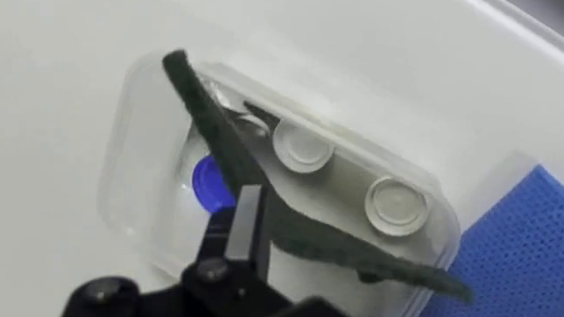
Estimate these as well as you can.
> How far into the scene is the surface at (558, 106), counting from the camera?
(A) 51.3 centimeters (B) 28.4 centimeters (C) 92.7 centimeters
(B)
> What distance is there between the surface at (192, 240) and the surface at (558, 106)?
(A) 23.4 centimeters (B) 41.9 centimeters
(A)
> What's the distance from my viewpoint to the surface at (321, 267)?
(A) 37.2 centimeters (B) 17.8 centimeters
(A)
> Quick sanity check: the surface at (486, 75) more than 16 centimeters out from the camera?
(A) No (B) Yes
(B)
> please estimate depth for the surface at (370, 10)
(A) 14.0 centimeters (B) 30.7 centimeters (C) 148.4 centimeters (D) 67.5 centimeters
(B)
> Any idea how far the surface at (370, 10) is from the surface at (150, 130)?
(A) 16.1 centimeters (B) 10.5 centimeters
(A)
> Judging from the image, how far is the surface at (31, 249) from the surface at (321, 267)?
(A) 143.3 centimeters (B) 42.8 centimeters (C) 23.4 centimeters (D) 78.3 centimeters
(C)
